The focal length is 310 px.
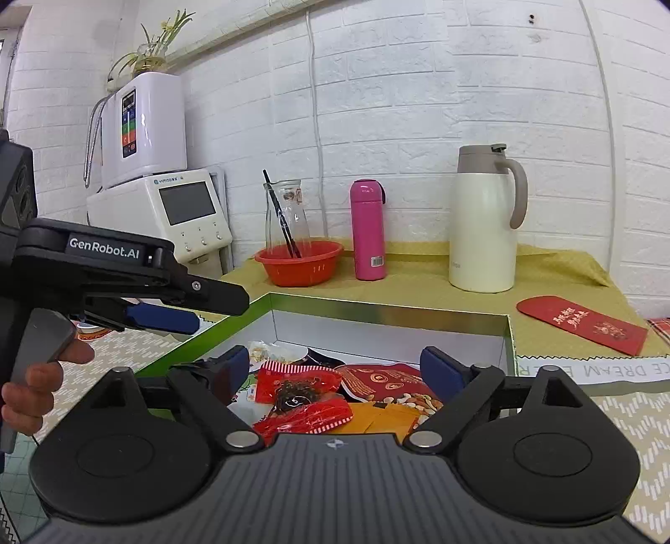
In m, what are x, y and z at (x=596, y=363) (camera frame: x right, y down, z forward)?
(0.299, 0.105, 0.254)

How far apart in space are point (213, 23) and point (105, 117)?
0.431 m

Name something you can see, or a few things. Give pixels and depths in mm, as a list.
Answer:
- snack packets (304, 400): 199 mm
- open box (390, 312): 319 mm

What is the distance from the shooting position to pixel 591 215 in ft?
1.594

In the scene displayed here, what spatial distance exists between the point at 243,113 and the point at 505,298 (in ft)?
2.482

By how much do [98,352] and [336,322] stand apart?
1.243 ft

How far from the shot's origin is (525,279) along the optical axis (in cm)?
54.4

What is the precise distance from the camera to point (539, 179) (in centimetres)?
51.8

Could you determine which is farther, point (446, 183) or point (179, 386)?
point (446, 183)

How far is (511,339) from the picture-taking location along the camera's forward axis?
224 mm

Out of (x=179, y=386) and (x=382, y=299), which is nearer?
(x=179, y=386)

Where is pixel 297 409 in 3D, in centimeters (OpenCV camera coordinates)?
(-2.6, 9.1, 19.1)

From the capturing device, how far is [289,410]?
193mm

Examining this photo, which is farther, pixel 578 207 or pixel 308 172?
pixel 308 172

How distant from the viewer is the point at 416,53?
20.97 inches

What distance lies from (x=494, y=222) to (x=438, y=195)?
16.6cm

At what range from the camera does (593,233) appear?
49.3 cm

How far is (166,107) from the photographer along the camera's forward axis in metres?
0.643
